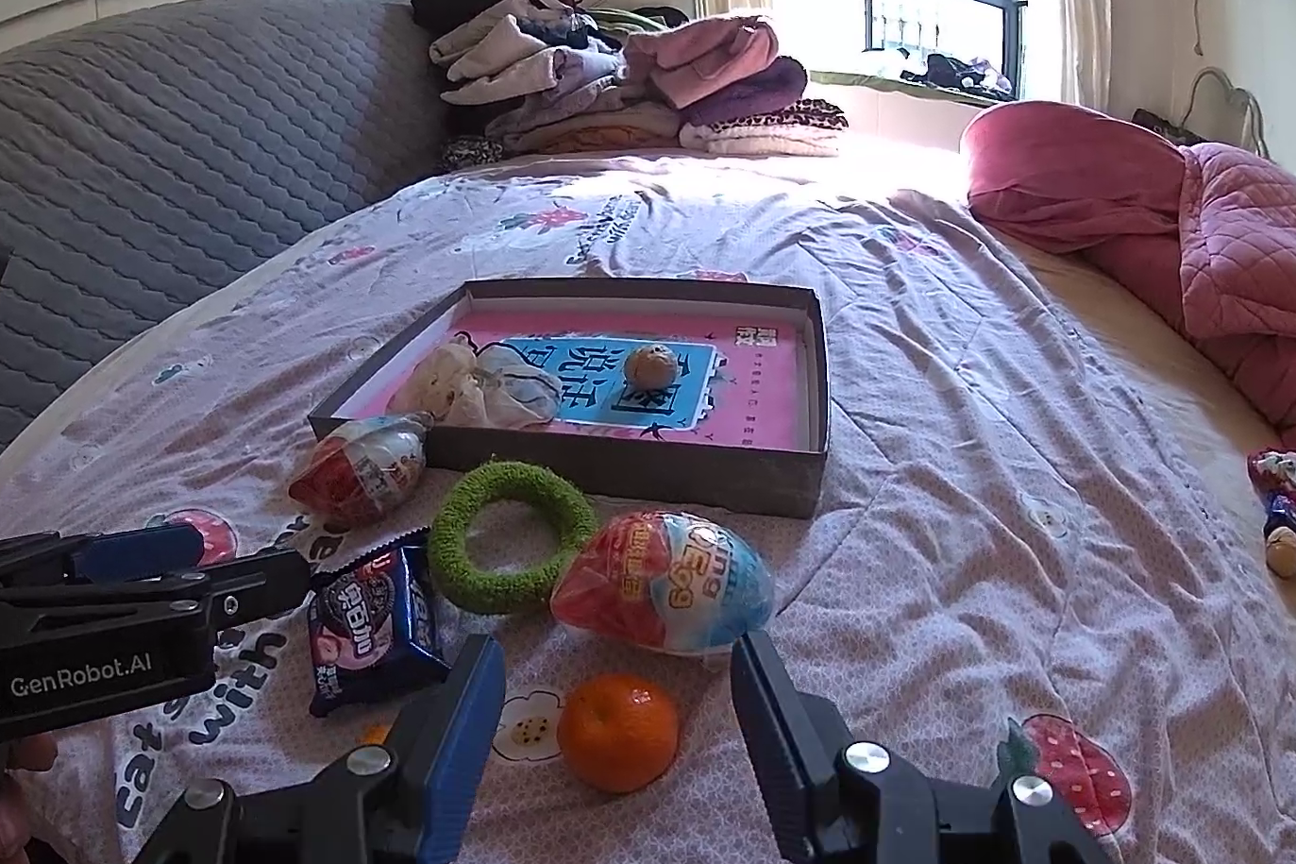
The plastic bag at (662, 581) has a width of 5 cm.
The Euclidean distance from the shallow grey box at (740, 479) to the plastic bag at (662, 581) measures 10 cm.
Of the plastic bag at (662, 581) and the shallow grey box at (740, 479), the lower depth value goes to the plastic bag.
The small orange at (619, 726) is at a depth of 17 cm.
